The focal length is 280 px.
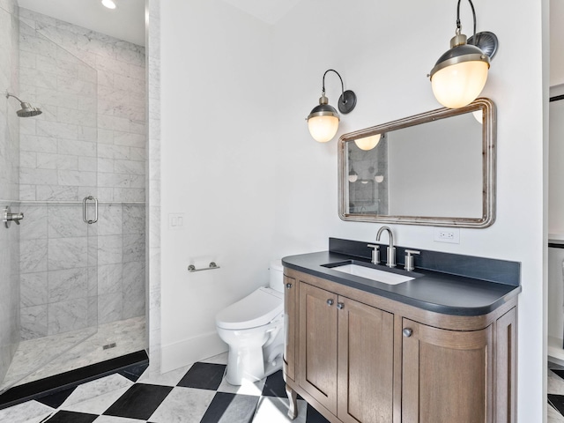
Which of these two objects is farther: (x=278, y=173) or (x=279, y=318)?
(x=278, y=173)

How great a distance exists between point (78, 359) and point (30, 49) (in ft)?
7.54

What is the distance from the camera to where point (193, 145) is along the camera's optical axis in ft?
7.02

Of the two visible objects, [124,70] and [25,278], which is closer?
[25,278]

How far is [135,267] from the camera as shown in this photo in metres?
2.81

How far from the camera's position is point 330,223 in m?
2.04

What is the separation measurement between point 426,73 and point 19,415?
2.88 m

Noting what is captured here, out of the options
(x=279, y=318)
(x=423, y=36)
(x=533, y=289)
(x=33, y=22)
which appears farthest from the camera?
(x=33, y=22)

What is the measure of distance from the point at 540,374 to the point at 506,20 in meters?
1.47

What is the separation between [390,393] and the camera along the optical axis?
110 cm

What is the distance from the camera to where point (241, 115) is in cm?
238

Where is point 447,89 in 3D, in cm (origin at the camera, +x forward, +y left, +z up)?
(118, -69, 51)

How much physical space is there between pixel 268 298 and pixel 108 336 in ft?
4.83

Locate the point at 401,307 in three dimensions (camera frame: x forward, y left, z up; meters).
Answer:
(1.06, -0.45, -0.36)

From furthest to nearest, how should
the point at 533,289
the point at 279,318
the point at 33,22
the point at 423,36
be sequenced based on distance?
the point at 33,22 → the point at 279,318 → the point at 423,36 → the point at 533,289

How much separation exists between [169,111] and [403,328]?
197 cm

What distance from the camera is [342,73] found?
1.95 meters

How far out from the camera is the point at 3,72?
1.81m

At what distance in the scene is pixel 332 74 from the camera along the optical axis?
6.64 ft

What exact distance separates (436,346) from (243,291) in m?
1.71

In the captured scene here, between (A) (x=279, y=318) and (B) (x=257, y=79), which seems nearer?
(A) (x=279, y=318)

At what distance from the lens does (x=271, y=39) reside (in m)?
2.57

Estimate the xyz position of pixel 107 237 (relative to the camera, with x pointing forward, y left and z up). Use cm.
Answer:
(267, 165, -25)
